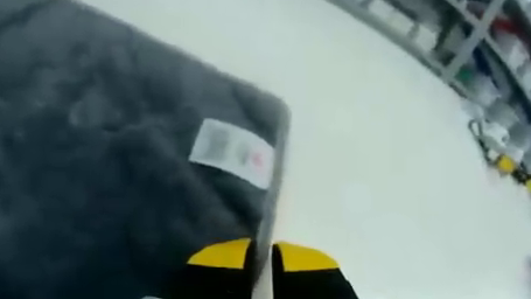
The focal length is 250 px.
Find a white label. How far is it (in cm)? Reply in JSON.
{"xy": [229, 147], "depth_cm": 15.2}
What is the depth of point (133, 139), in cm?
13.1
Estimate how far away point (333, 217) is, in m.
0.15
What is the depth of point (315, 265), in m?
0.08
